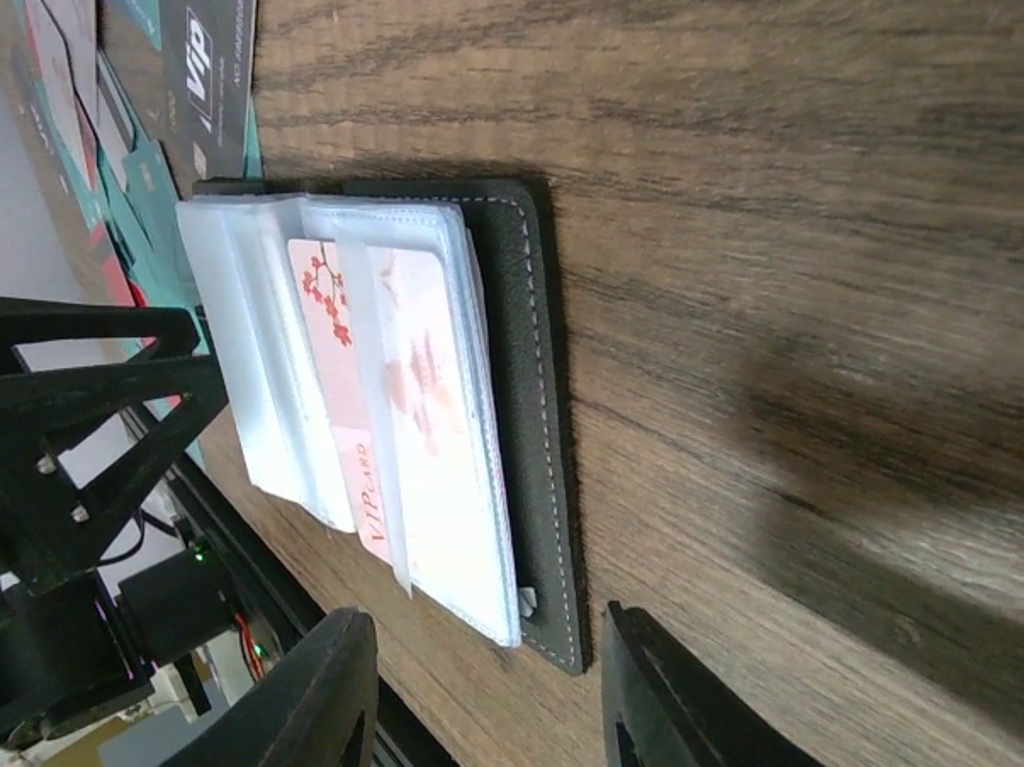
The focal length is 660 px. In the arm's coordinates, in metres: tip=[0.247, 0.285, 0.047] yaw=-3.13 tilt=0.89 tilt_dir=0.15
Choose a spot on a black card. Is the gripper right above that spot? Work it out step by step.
Black card: at (206, 33)
Where the gripper would land: (646, 539)
Gap right in the image ~ -0.150 m
Gap up in the image ~ 0.074 m
Image right, in the arm's axes = (cos(yaw), sin(yaw)) = (cos(-3.13), sin(-3.13)) = (-1.000, -0.012)
Image up, in the arm's axes = (-sin(yaw), cos(yaw)) = (0.012, -1.000)
Move = gap right * image right + gap up * image up = -0.150 * (-1.000, -0.012) + 0.074 * (0.012, -1.000) = (0.151, -0.072) m
New position = tip + move = (0.247, 0.285) + (0.151, -0.072) = (0.398, 0.213) m
Distance to move = sqrt(0.151**2 + (-0.072)**2) = 0.167 m
Lined up (within 0.02 m)? 0.167 >= 0.02, so no
